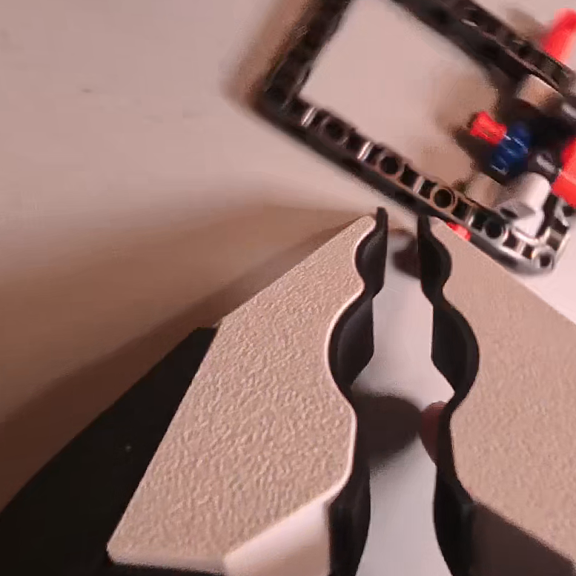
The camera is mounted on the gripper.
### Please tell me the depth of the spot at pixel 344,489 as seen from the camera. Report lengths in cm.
7.1

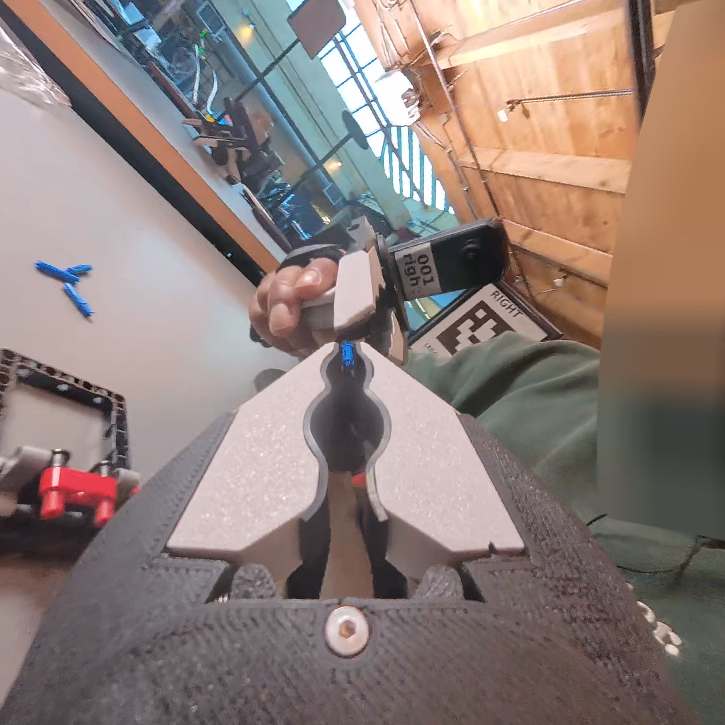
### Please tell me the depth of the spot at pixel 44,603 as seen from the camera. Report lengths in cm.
11.0

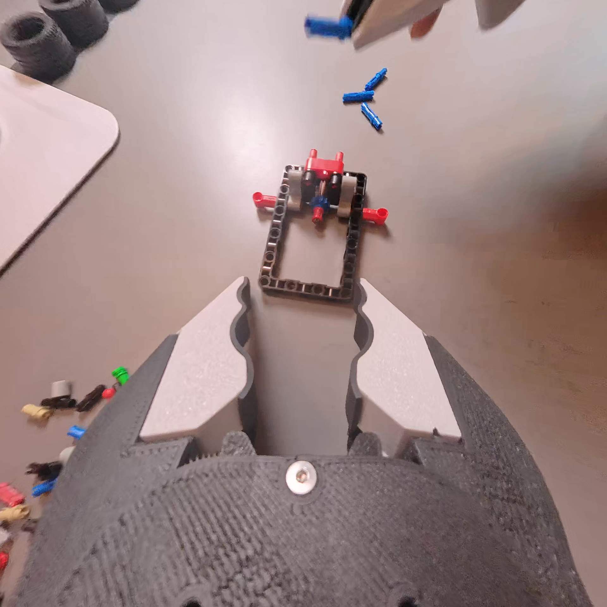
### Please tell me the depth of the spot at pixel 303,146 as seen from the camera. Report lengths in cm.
18.9

